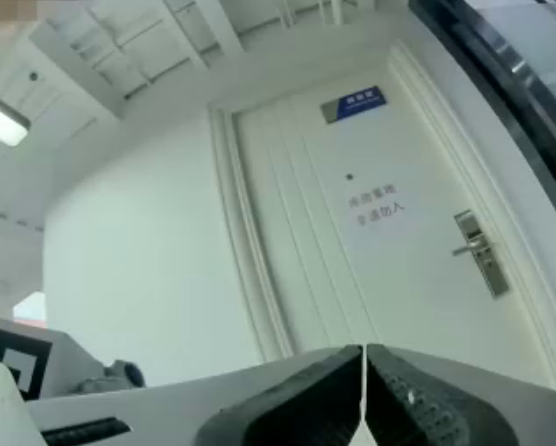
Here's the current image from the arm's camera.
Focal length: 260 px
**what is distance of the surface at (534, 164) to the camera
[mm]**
649 mm

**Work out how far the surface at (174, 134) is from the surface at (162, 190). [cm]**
29.6 cm

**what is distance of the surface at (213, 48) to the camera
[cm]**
141.7 cm

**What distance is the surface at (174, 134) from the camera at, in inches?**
50.6 in

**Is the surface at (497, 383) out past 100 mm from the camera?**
No

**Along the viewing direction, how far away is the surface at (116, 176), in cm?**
135.6 cm

